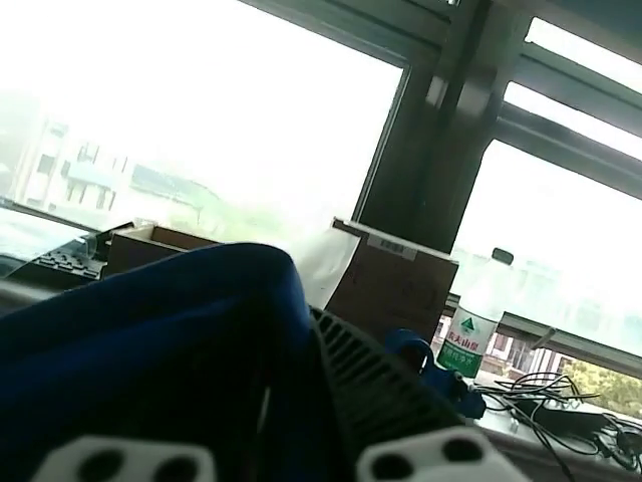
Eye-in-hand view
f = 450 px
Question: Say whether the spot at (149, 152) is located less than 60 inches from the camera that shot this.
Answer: Yes.

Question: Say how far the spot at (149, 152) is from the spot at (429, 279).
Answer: 27.6 inches.

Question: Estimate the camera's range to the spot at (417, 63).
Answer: 42.3 inches.

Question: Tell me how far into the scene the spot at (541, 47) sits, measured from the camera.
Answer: 41.6 inches.

